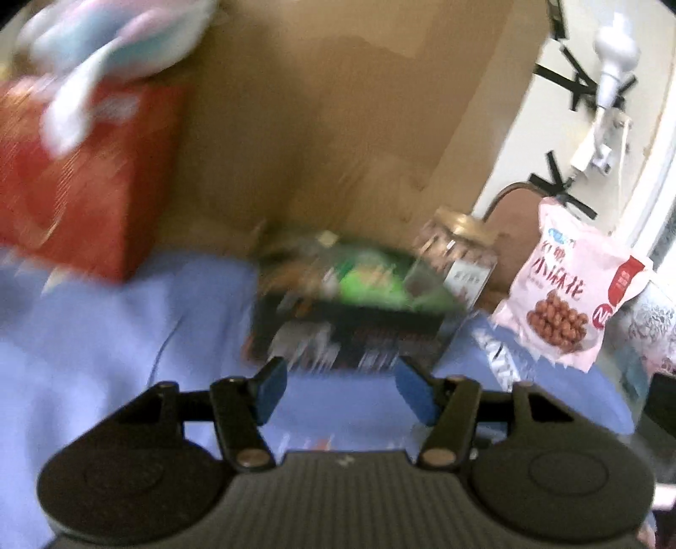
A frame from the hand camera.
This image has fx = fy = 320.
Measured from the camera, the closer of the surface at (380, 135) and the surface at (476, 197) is the surface at (380, 135).
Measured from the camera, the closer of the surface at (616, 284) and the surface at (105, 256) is the surface at (105, 256).
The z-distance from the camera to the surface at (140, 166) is 22.4 cm.
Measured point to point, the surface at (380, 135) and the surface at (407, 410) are 30.4 cm apart.
